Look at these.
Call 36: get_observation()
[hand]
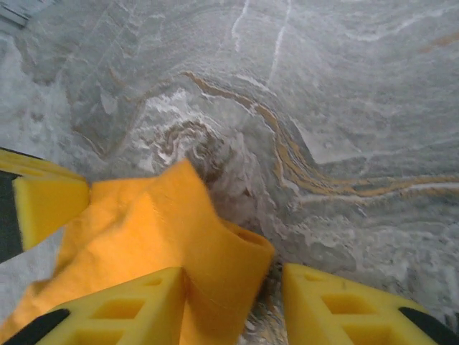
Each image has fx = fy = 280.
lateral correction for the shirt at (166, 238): left
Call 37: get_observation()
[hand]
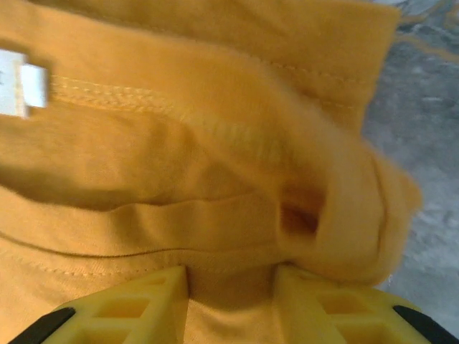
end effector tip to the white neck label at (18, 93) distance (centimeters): 9.1
